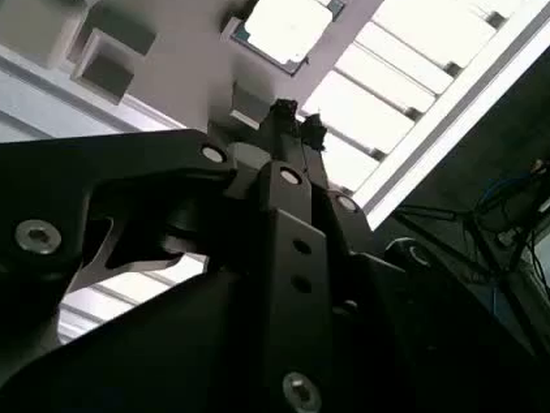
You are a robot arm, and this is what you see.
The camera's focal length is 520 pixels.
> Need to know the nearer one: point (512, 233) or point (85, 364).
point (85, 364)
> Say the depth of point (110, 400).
approximately 6.0 cm
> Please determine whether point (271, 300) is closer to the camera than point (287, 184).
yes
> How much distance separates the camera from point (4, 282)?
approximately 6.7 cm
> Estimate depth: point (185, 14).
approximately 31.8 cm
